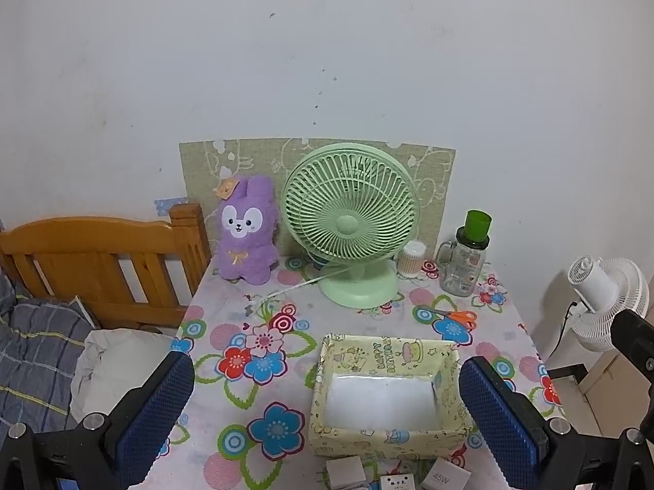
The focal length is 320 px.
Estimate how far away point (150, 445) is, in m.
0.070
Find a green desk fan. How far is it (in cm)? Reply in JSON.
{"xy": [350, 222], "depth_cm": 46.7}
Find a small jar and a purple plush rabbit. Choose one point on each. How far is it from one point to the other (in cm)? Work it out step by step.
Small jar: at (411, 258), depth ≈ 67.8 cm
Purple plush rabbit: at (246, 232), depth ≈ 62.7 cm
Gap in the image plane ≈ 35.1 cm
Depth gap = 67.8 - 62.7 = 5.1 cm
Total distance = sqrt(gap in the image plane^2 + depth gap^2) = sqrt(35.1^2 + 5.1^2) = 35.5 cm
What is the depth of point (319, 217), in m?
0.480
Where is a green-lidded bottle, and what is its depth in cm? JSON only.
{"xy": [466, 253], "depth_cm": 59.8}
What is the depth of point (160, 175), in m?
0.643
